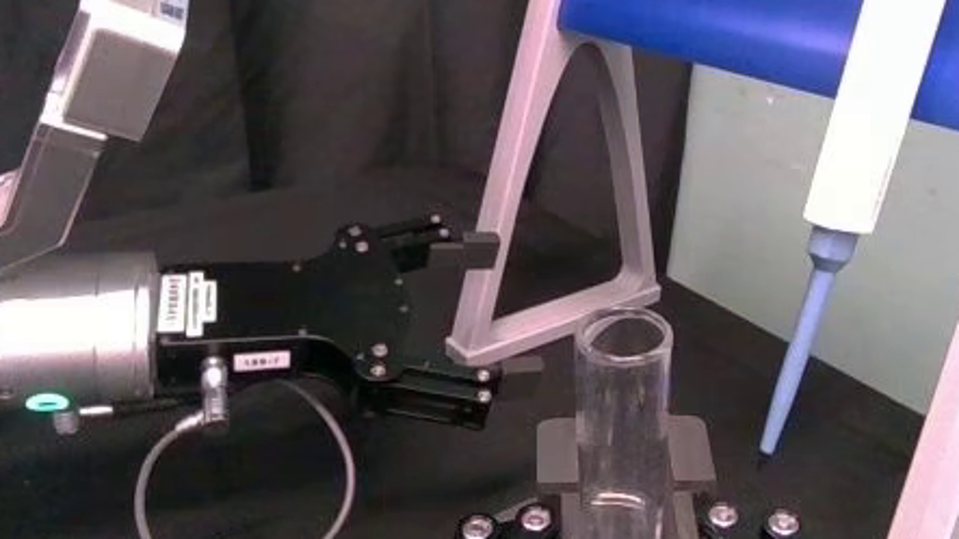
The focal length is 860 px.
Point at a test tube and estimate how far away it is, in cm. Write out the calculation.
Pixel: (613, 483)
Endpoints: (579, 464), (667, 464)
Apparent span = 667 - 579 = 88 px
True span ≈ 1.5 cm
Distance from the camera = focal length * true span / apparent span = 860 * 1.5 / 88 = 14.7 cm
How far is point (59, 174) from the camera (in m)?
0.261
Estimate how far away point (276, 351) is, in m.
0.334
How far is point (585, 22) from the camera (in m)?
0.473
